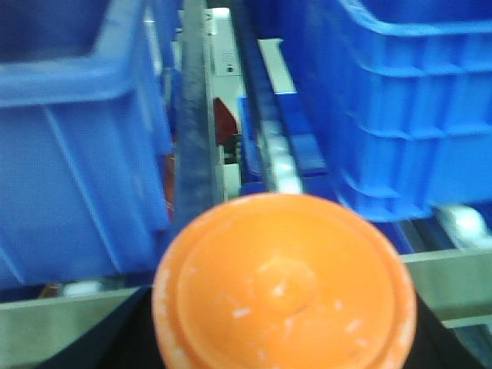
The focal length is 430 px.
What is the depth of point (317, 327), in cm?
7.7
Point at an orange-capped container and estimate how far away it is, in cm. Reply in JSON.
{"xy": [284, 296], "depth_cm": 8.0}
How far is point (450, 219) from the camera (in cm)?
37.1
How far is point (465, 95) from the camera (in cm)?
29.5
